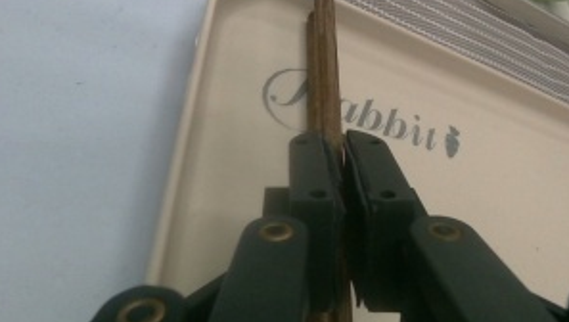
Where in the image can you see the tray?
(204, 102)

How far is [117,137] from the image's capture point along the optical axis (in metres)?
0.13

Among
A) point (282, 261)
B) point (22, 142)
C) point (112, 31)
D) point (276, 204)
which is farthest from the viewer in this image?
point (112, 31)

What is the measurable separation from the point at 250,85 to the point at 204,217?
0.180ft

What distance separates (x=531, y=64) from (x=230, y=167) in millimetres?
245

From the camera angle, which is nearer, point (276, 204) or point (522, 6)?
point (276, 204)

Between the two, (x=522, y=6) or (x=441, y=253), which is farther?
(x=522, y=6)

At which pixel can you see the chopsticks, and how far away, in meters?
(324, 54), 0.120 meters

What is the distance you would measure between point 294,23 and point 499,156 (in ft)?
0.41

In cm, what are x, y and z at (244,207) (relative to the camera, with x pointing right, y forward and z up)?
(-1.3, 13.2, -1.5)

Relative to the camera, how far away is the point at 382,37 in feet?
0.65

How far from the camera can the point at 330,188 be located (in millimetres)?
80

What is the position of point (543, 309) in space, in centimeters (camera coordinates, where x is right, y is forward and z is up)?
(3.2, 5.2, -1.9)

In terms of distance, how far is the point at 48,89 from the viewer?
0.404 ft

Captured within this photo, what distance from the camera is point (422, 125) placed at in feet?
0.63

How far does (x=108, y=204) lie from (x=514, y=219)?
17.4cm

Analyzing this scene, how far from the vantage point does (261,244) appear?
0.07 metres

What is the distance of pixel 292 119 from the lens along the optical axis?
15.7cm

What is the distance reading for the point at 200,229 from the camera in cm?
12.3
